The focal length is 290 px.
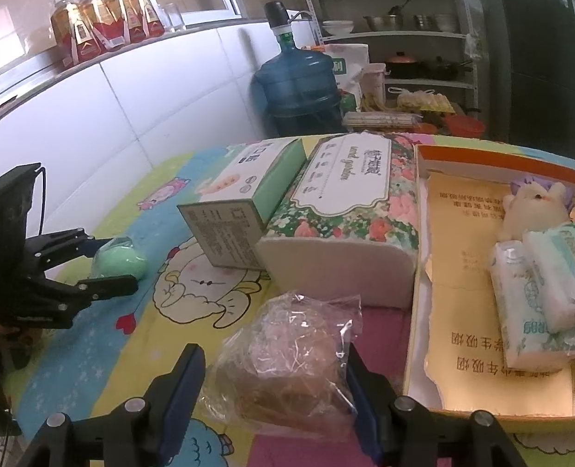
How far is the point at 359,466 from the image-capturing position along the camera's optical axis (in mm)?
95

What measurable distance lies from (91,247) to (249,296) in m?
0.18

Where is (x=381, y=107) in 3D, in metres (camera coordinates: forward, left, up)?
(1.205, -0.447, 0.609)

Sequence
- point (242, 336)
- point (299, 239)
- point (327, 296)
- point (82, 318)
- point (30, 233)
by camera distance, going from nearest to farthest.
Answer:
point (242, 336) < point (299, 239) < point (327, 296) < point (82, 318) < point (30, 233)

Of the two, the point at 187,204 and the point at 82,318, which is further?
the point at 82,318

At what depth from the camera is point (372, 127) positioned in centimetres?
89.4

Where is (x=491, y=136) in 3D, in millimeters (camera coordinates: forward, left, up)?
(1597, -1485, 773)

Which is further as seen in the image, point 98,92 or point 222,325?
point 98,92

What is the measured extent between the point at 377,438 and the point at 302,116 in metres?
0.98

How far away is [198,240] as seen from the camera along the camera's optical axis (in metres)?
0.21

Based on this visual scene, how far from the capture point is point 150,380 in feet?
0.52

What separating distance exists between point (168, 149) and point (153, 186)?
184mm

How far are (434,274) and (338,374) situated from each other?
4.30 inches

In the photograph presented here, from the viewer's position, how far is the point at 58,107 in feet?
1.05

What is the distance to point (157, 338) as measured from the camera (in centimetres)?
18.5

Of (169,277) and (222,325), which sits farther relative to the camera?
(169,277)

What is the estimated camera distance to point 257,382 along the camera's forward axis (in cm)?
9.1

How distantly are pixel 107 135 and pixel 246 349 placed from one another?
50.6 cm

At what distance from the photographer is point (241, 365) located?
0.314 feet

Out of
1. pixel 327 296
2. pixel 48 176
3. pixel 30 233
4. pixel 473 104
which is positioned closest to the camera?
pixel 327 296

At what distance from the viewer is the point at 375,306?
0.16m

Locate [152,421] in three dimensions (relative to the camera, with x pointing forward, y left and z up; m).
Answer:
(0.060, 0.038, -0.052)

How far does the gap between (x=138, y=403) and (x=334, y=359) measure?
0.07 meters
